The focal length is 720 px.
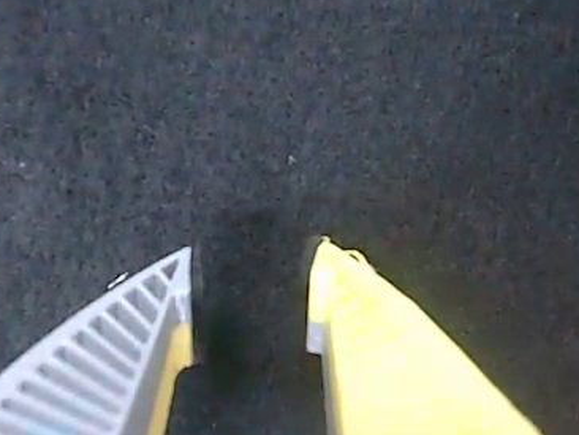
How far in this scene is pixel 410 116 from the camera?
0.15 metres

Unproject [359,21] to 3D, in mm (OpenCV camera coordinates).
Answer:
(14, -40, 144)

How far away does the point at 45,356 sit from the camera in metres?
0.10

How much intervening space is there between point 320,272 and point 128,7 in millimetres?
62

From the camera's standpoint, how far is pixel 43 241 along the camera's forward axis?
13.6 cm

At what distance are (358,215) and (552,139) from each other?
0.04 meters

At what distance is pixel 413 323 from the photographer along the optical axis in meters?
0.12

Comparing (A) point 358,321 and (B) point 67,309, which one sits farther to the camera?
(B) point 67,309

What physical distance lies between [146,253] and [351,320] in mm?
45

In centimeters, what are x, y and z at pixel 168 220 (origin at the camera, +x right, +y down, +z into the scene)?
(-2.4, 0.1, 14.0)

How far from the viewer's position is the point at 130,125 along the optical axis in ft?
0.45

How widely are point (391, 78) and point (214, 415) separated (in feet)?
0.25

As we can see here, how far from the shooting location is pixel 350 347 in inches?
4.30

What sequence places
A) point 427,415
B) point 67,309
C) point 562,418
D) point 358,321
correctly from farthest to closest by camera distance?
point 562,418, point 67,309, point 358,321, point 427,415

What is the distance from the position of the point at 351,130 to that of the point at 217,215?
0.03 meters

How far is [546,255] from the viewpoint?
0.15 metres

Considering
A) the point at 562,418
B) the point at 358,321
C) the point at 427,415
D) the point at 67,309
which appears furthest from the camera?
the point at 562,418

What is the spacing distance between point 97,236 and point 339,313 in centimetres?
5.0

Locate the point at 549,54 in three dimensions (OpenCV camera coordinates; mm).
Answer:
(54, -34, 152)

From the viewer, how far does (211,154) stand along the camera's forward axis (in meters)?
0.14

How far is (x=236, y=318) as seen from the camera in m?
0.14

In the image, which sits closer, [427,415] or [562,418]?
[427,415]

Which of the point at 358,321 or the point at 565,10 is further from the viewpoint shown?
the point at 565,10
